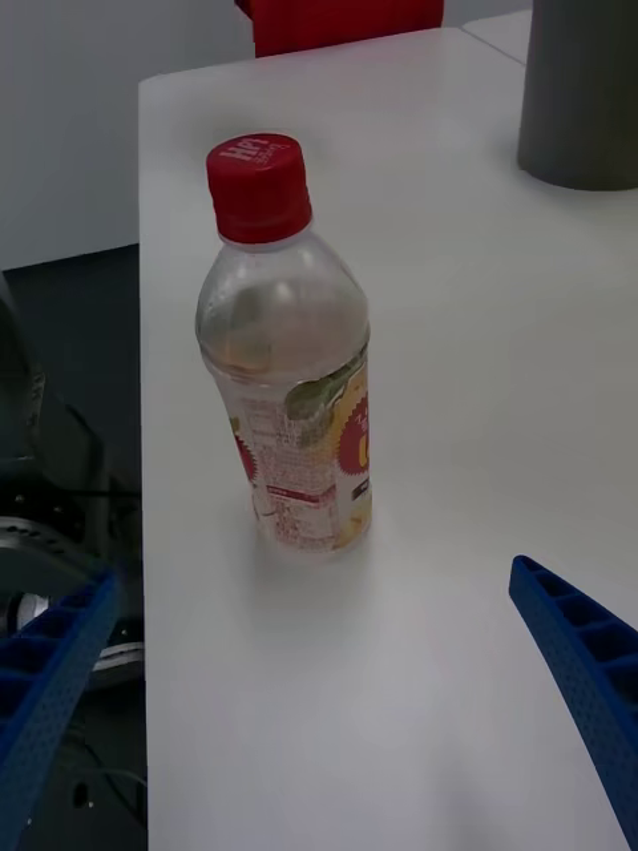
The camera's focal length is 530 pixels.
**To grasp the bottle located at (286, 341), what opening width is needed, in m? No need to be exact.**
0.06 m

